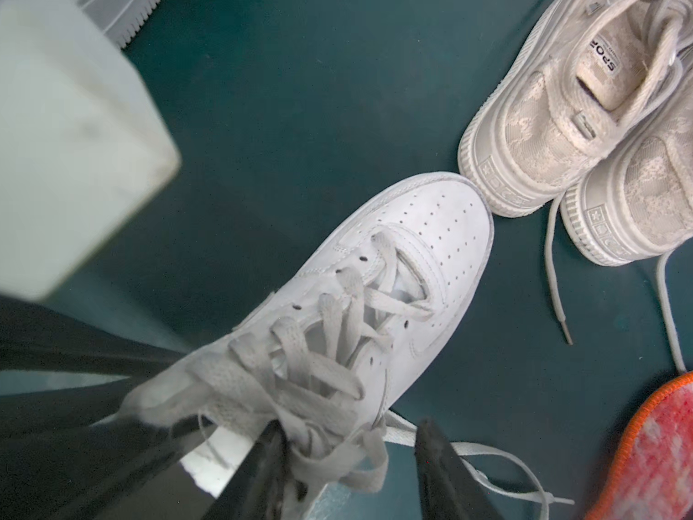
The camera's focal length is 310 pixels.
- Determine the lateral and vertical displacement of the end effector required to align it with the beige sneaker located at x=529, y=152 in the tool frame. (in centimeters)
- Right: 11.6 centimeters; up: 6.2 centimeters.
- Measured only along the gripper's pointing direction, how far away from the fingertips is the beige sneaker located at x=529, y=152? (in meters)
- 0.140 meters.
